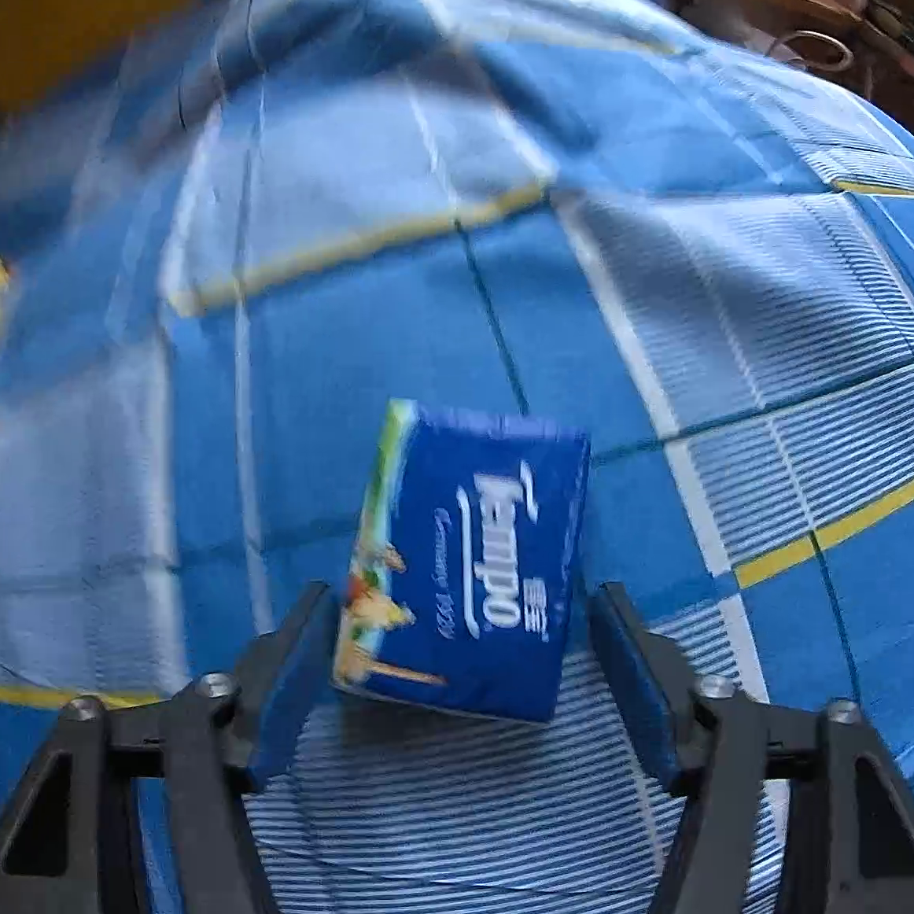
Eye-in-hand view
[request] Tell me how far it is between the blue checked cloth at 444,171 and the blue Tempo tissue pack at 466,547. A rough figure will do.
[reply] Between the blue checked cloth at 444,171 and the blue Tempo tissue pack at 466,547, the distance is 171mm.
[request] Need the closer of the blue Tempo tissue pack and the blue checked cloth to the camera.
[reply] Between the blue Tempo tissue pack and the blue checked cloth, the one more in the foreground is the blue Tempo tissue pack.
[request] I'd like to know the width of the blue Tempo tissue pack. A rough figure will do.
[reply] Width-wise, the blue Tempo tissue pack comes in at 49mm.
